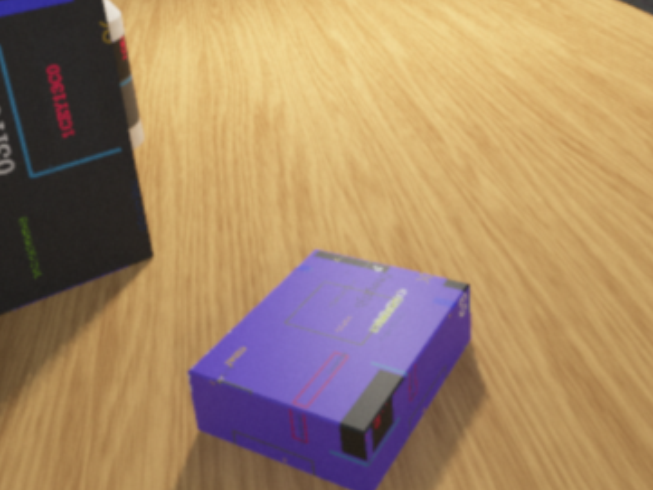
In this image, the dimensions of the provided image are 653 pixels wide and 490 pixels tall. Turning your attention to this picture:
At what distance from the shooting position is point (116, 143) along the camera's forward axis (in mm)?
374

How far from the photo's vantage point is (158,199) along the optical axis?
1.535 ft

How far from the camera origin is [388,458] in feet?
0.90

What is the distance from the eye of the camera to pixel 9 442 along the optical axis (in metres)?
0.30

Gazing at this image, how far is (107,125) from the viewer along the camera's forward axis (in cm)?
36.8
